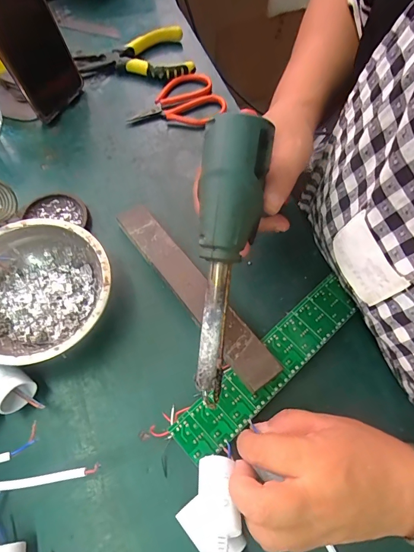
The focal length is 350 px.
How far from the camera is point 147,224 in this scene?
13.25 inches

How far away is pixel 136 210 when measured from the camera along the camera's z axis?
0.354 meters

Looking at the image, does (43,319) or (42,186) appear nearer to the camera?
(43,319)

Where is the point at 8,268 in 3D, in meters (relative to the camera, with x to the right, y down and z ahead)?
(-0.183, -0.006, 0.318)

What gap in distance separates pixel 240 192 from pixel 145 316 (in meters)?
0.155

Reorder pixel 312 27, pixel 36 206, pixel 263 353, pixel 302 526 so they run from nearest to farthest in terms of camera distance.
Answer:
pixel 302 526 < pixel 263 353 < pixel 312 27 < pixel 36 206

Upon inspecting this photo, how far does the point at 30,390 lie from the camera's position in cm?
26.2

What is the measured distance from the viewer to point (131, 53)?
0.442 metres

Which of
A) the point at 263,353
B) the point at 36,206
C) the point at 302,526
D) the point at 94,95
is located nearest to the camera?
the point at 302,526

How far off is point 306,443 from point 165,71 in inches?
16.48

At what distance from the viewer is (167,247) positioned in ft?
1.057

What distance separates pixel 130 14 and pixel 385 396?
21.26 inches

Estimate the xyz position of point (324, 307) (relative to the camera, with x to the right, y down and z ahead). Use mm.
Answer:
(104, 28, 307)

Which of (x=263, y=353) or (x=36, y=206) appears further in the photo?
(x=36, y=206)

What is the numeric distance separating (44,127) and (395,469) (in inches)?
18.04

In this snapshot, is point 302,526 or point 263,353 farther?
point 263,353

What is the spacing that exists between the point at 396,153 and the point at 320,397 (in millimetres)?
193

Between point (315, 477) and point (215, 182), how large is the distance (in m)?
0.186

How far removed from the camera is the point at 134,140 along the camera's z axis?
0.402 meters

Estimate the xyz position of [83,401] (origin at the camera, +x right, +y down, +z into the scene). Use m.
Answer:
(-0.102, 0.104, 0.278)

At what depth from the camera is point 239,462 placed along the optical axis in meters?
0.228

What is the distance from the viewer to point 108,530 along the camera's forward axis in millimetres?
238

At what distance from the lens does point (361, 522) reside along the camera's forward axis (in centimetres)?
20.5
